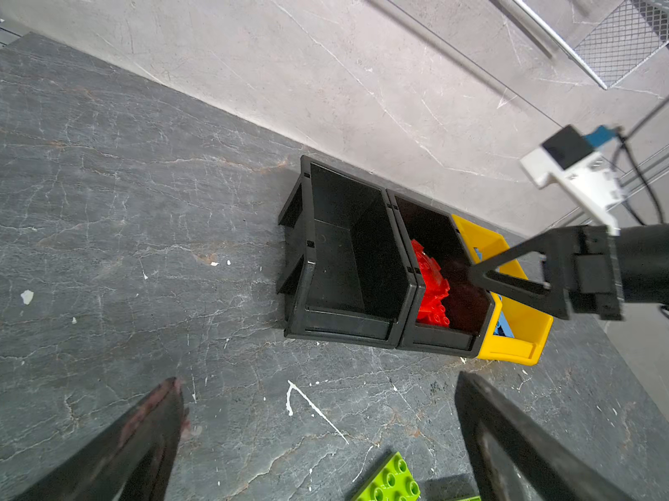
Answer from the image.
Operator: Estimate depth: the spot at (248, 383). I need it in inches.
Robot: 9.2
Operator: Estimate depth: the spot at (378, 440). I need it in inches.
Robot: 10.3
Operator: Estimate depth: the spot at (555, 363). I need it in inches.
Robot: 19.0
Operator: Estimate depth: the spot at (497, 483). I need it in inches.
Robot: 2.9
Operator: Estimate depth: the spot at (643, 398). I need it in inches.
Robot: 22.4
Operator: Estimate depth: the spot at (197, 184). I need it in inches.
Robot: 12.6
